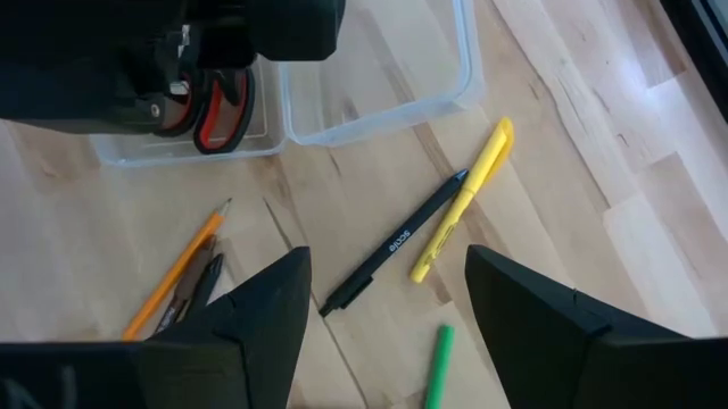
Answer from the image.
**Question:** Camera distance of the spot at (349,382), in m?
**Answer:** about 0.253 metres

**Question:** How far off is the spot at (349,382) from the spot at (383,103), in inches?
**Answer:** about 7.8 inches

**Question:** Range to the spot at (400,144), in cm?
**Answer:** about 27.3 centimetres

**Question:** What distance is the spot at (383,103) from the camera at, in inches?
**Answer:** about 10.8 inches

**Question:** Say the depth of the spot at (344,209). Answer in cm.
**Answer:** about 26.4 centimetres

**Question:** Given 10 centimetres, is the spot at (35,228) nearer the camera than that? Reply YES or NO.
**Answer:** NO

